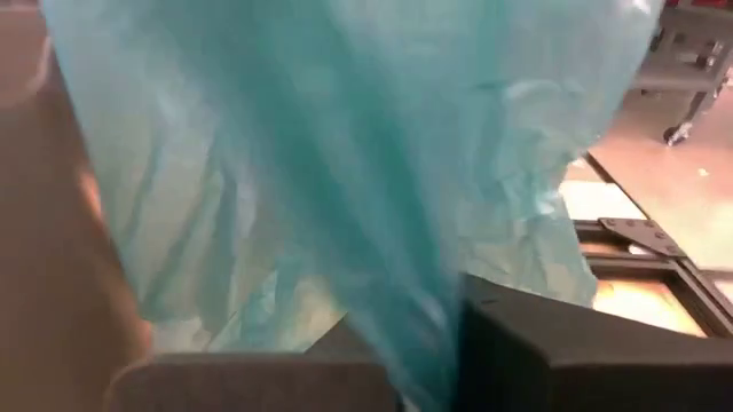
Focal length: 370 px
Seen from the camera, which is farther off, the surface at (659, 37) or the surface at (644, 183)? the surface at (659, 37)
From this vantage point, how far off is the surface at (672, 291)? about 0.35 m
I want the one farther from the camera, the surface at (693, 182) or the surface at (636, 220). the surface at (693, 182)
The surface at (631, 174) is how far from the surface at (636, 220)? about 2.08 m
